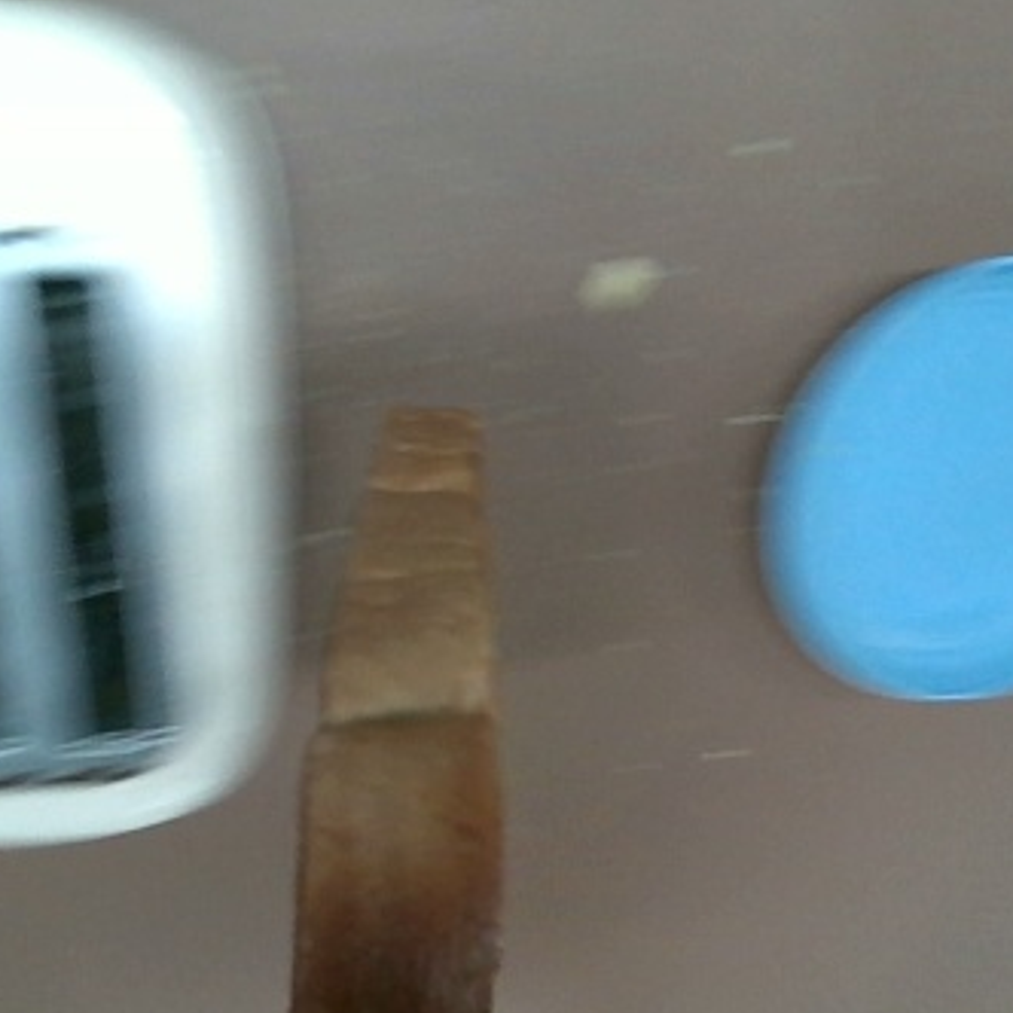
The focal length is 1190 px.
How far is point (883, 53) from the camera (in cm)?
45.4
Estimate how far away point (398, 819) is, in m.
0.10
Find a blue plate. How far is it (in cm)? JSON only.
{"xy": [999, 468], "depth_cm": 52.6}
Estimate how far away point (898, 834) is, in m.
0.60
